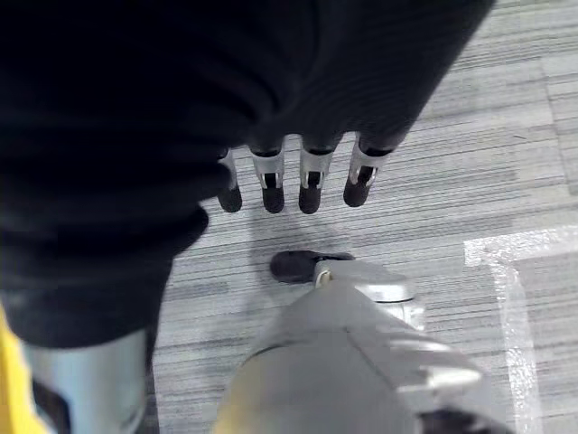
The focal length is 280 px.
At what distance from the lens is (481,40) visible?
21.45 inches

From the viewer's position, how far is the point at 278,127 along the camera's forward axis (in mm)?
86

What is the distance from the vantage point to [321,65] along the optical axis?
0.207 feet

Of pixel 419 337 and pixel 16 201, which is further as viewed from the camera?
pixel 419 337

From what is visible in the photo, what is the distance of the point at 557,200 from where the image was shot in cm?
54.2

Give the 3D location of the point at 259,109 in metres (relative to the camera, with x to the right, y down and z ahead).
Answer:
(-0.004, -0.028, 0.067)

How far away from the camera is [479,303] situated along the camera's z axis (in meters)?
0.559

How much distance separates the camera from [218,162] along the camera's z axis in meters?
0.072

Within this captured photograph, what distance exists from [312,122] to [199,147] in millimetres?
40

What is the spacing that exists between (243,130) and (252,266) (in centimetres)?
53.7

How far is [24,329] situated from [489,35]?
777 millimetres

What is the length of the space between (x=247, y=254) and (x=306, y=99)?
0.531 m

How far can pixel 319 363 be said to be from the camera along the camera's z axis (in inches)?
5.65

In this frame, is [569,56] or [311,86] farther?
[569,56]

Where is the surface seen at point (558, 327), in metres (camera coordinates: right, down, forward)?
(0.540, 0.184, 0.539)

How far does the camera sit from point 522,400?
0.547m

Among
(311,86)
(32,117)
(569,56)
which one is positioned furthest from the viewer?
(569,56)

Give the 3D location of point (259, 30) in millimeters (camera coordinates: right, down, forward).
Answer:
(-3, -35, 50)

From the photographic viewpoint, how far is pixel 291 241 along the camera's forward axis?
22.98 inches

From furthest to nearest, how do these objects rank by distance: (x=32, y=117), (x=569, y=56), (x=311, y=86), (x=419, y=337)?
(x=569, y=56)
(x=419, y=337)
(x=311, y=86)
(x=32, y=117)

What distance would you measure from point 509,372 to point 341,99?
714mm

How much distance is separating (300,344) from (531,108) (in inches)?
26.49

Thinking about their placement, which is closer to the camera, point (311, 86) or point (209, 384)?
point (311, 86)
